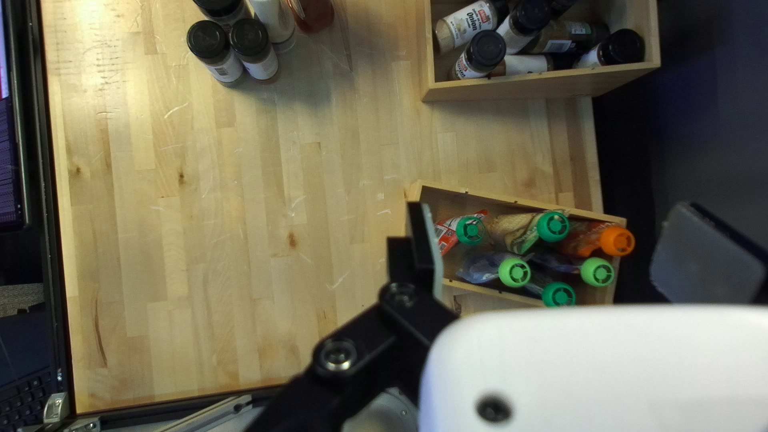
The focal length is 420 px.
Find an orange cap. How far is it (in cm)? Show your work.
Position in the image: (617, 239)
Opposite edges: (617, 226), (617, 256)
Size in pixels = 256 − 226 = 30 px
True size ≈ 3.2 cm
Distance from the camera = focal length × true size / size in pixels = 420 × 3.2 / 30 = 44.8 cm
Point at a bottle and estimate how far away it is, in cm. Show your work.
Position in the image: (206, 39)
Opposite edges: (202, 62), (229, 44)
Size in pixels = √((229 − 202)² + (62 − 44)²) = 32 px
True size ≈ 3.8 cm
Distance from the camera = focal length × true size / size in pixels = 420 × 3.8 / 32 = 49.9 cm
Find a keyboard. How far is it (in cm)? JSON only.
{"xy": [25, 393], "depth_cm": 55.8}
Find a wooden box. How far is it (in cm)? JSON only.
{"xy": [588, 81], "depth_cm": 54.7}
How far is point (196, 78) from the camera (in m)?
0.583
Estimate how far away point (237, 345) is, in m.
0.581
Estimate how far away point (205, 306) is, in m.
0.578
